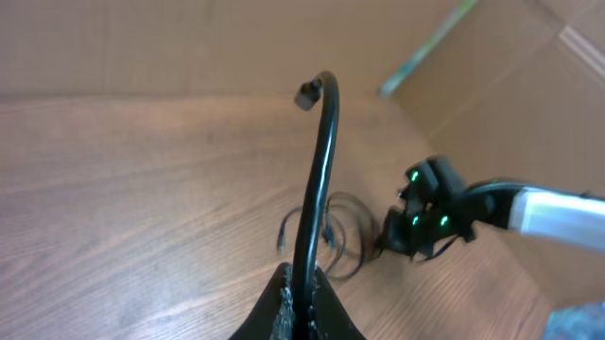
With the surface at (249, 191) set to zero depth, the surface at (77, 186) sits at -13.9 centimetres.
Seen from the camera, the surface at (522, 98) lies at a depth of 81.0 centimetres.
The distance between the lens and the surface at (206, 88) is 63.7 centimetres.
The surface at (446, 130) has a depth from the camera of 97.4 centimetres.
